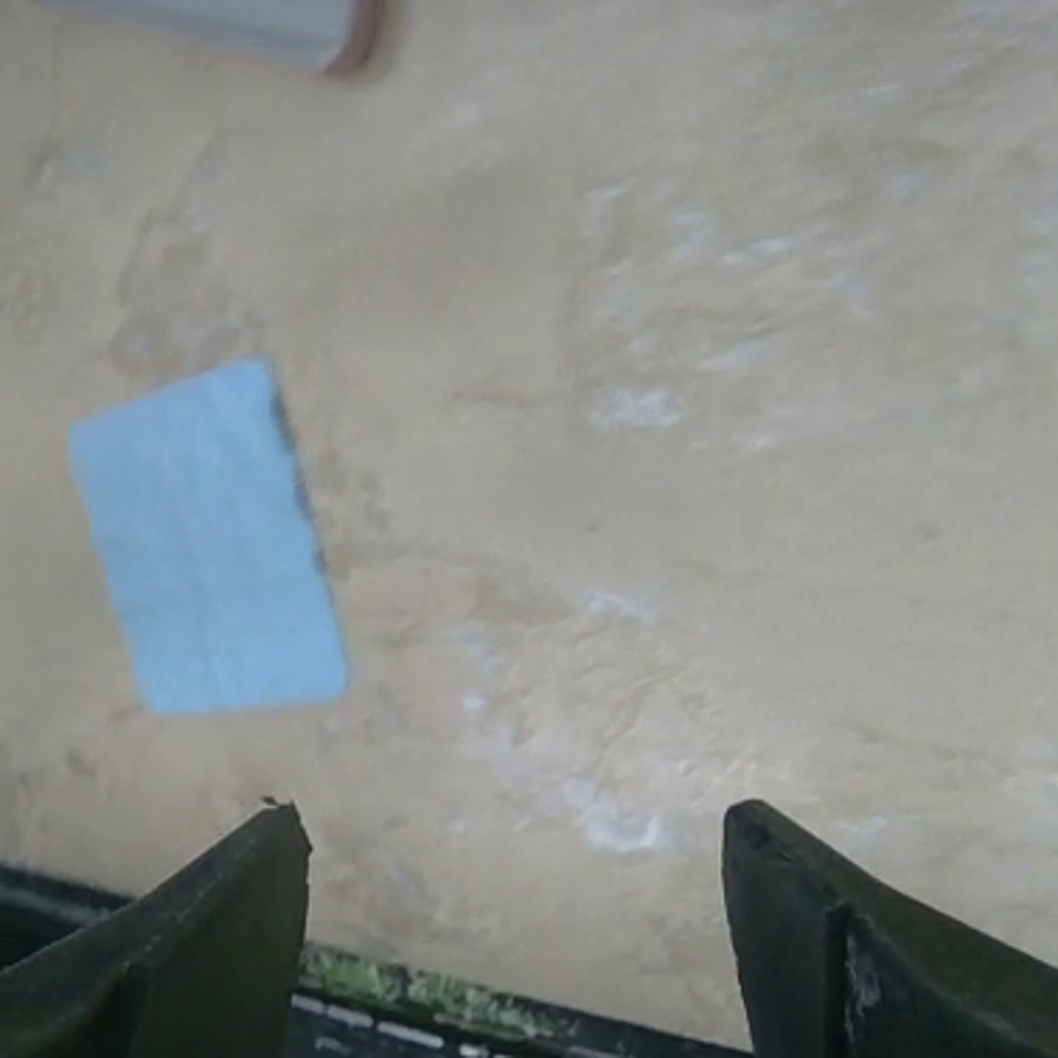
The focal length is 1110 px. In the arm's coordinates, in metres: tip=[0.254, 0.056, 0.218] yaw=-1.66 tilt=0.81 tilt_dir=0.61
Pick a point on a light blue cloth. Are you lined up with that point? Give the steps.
Light blue cloth: at (186, 472)
Going straight down, the gripper lands at: (917, 556)
Error right in the image ≈ -0.299 m
Error up in the image ≈ 0.006 m
Image right, in the arm's axes = (cos(yaw), sin(yaw)) = (cos(-1.66), sin(-1.66)) = (-0.089, -0.996)
Image up, in the arm's axes = (-sin(yaw), cos(yaw)) = (0.996, -0.089)
Move = error right × image right + error up × image up = -0.299 × (-0.089, -0.996) + 0.006 × (0.996, -0.089) = (0.033, 0.297) m
Target = tip + move = (0.254, 0.056) + (0.033, 0.297) = (0.287, 0.353) m
Length of the move = √(0.033² + 0.297²) = 0.299 m
Lined up (within 0.02 m)? 0.299 ≥ 0.02, so no
